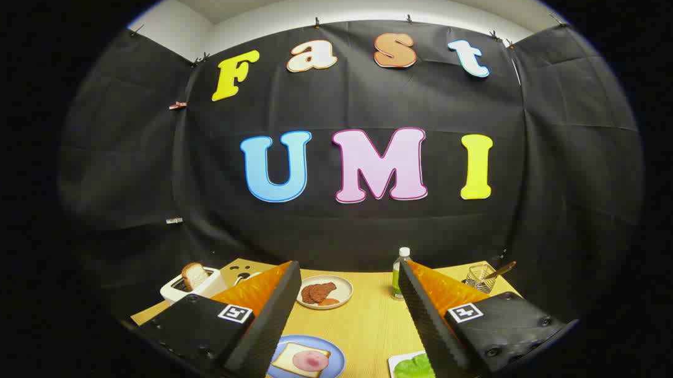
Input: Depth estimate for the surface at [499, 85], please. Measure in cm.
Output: Approximately 59.4 centimeters
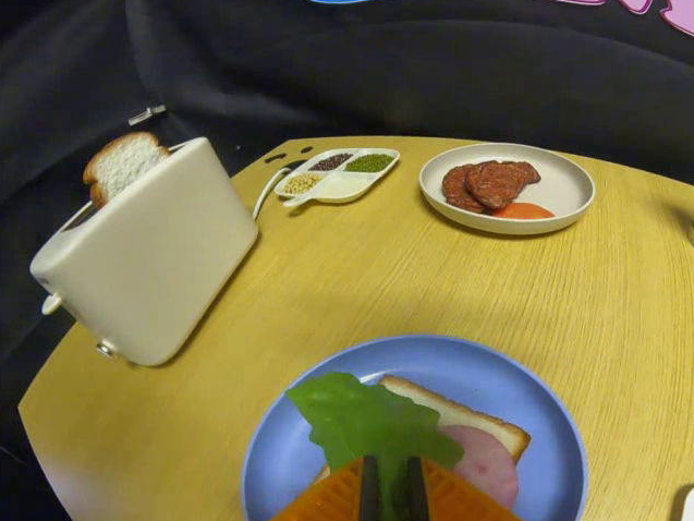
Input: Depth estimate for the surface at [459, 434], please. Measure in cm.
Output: Approximately 15.3 centimeters
